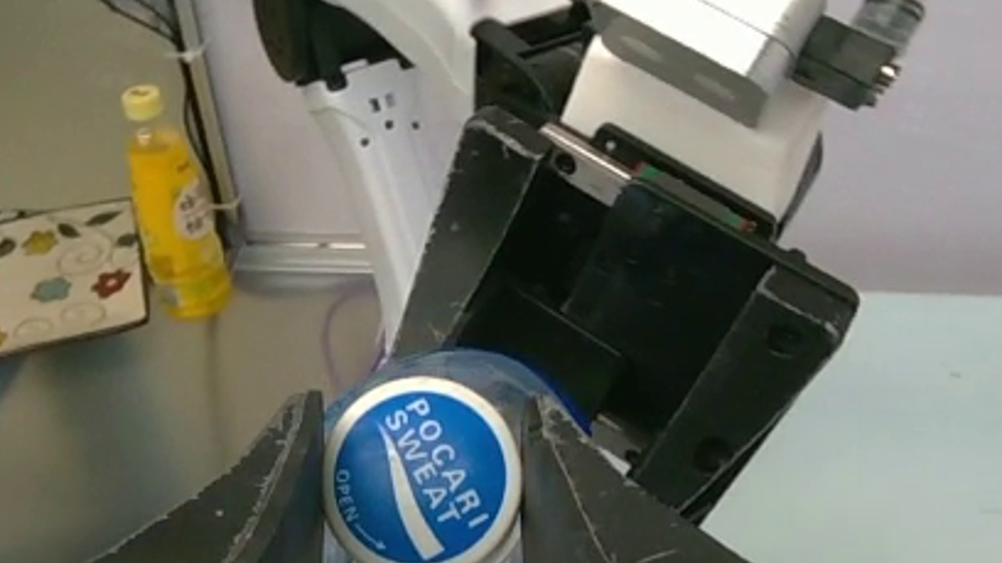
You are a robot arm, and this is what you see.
Q: If this photo were rotated 90 degrees counterclockwise, would the large bottle at (421, 475) end up below or above the cap at (143, 102)?
A: above
Q: If motion from the large bottle at (421, 475)'s position to the small bottle at (170, 195)'s position continued one more equal step, would it end up to the right or left of the small bottle at (170, 195)?
A: left
Q: To centre the cap at (143, 102) in view, should the wrist camera pan right or left?
A: left
